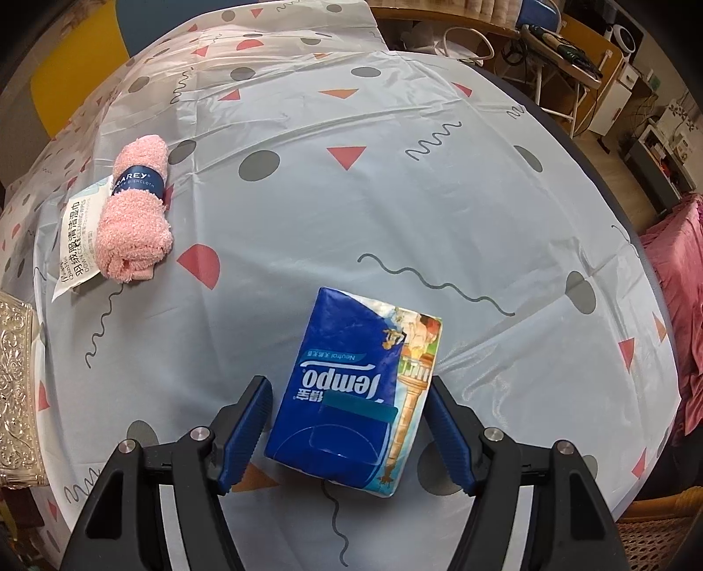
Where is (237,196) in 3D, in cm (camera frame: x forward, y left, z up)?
(16.0, 7.2, 7.4)

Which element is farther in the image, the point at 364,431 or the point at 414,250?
the point at 414,250

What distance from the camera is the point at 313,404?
94 mm

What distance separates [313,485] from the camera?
0.349 feet

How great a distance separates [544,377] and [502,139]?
193mm

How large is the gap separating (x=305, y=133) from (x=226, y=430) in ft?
0.658

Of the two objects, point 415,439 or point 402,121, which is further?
point 402,121

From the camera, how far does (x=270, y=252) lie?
146mm

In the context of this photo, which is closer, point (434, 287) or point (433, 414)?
point (433, 414)

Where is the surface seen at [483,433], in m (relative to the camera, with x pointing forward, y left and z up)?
(0.073, -0.045, -0.041)

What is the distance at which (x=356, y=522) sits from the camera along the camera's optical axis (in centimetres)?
9.9

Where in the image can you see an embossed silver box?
(15, 387)

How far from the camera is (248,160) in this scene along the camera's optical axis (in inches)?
6.69

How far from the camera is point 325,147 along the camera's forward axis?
16.9 centimetres

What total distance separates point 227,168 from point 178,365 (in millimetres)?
143

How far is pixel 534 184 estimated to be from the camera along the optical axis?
15.4cm

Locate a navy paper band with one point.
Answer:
(139, 181)

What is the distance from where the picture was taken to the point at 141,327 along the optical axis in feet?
0.448

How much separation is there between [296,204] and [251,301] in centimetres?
6.6
